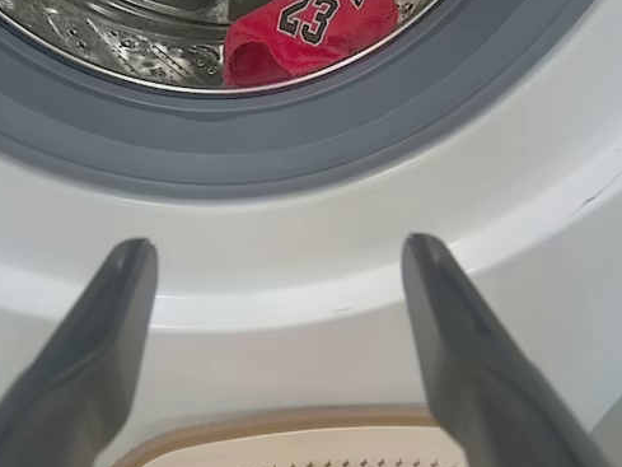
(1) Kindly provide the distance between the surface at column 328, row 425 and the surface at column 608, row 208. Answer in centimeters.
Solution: 21.2 centimeters.
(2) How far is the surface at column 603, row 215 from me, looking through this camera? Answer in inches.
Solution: 12.1 inches.
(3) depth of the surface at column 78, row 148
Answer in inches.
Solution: 11.0 inches.
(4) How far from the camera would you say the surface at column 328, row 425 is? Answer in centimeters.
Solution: 40.3 centimeters.
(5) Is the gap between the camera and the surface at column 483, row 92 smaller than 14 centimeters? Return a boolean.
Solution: False
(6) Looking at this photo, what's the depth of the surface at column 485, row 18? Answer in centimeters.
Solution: 28.3 centimeters.
